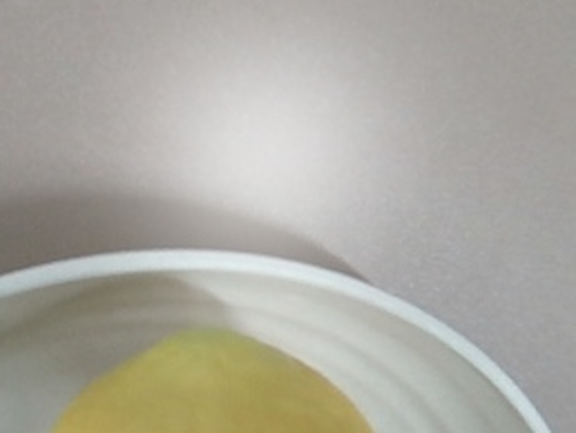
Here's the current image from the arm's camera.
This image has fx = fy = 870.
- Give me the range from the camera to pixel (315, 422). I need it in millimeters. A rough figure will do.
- Depth: 134 millimeters.
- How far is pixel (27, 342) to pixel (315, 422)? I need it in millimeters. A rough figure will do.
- ~54 millimeters
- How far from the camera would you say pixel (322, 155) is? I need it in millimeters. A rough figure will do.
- 177 millimeters or so.
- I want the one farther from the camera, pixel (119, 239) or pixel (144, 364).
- Pixel (119, 239), it's more distant.
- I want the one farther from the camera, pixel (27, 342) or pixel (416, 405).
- Pixel (416, 405) is further away.
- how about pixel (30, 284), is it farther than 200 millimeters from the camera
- No.
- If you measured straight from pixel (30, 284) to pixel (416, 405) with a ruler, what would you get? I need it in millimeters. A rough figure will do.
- About 82 millimeters.
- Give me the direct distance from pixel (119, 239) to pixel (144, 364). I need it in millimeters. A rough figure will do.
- roughly 33 millimeters
